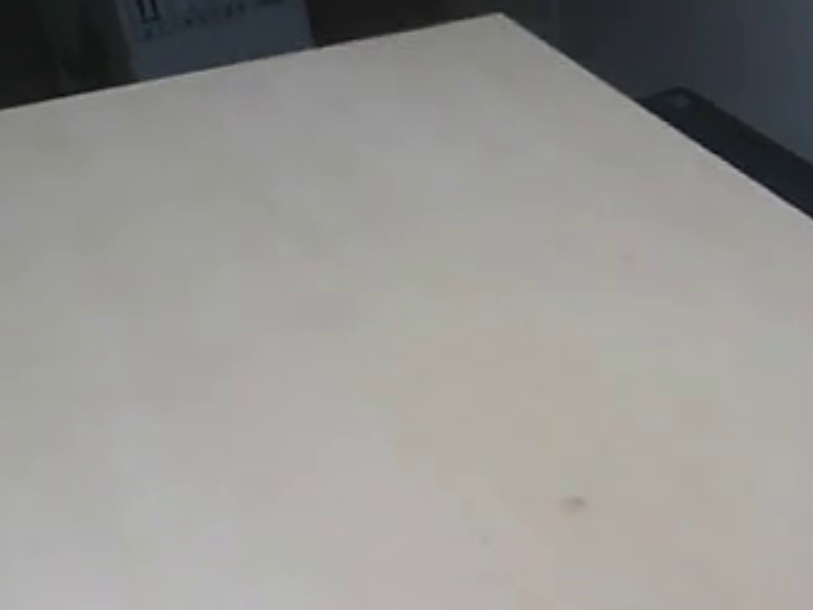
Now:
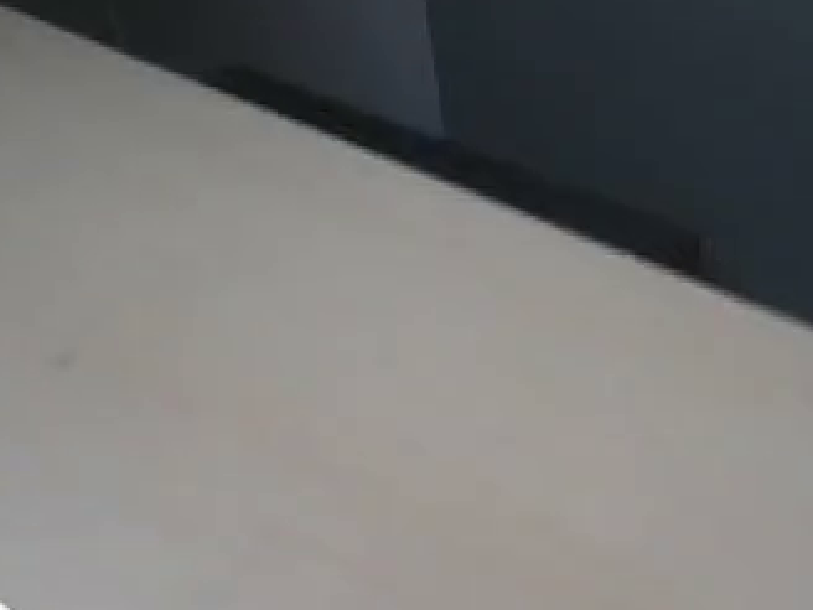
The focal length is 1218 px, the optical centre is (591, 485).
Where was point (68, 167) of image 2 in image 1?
[574, 236]
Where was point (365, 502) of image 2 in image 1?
out of view
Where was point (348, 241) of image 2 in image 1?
out of view
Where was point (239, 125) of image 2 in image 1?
[763, 218]
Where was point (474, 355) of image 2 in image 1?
out of view
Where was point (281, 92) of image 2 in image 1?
[722, 125]
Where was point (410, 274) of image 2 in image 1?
out of view
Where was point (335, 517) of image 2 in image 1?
out of view
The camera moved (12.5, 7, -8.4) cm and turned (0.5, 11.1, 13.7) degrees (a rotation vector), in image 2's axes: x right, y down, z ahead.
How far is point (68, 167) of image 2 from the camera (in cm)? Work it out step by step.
Match in image 1: (574, 236)
Lens distortion: small
With the camera's turn undone = (574, 236) rotated by (-0.5, -11.1, -13.7) degrees = (277, 281)
Disparity in x = 277 - 68 = 209 px
Pixels from centre = 277 - 591 = -314 px
Depth = (focal length · move right - pixels from centre · move ahead) / disparity = (1218 · 12.5 - (-314) · (-8.4)) / 209 = (15225 - 2637.6) / 209 = 12587.4 / 209 = 60.2 cm
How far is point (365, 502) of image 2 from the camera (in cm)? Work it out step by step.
Match in image 1: out of view, so can't triangulate
Estimated depth ≈ 41.2 cm
